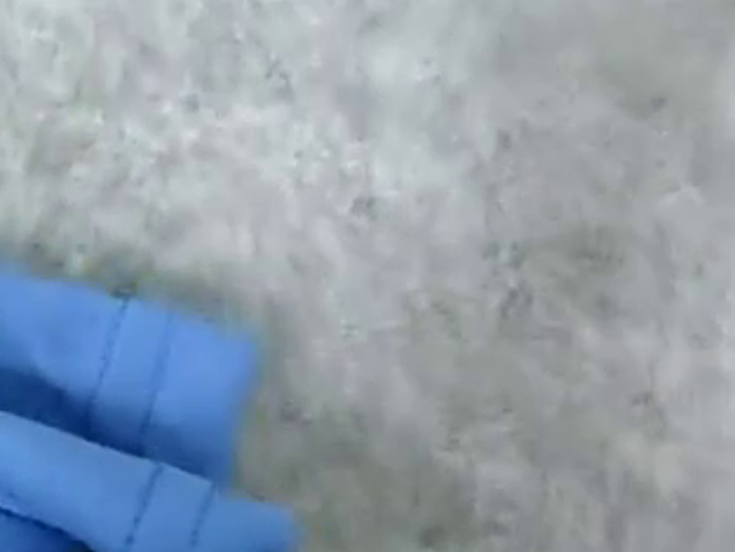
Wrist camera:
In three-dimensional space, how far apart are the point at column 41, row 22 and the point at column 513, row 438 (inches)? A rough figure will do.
About 4in, straight-line.
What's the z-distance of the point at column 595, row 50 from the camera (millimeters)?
I'd say 175mm.
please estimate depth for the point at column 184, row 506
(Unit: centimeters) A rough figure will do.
Roughly 12cm from the viewpoint.
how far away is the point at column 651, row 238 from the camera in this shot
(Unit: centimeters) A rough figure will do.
Looks like 18cm.
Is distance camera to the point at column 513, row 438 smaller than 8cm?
no
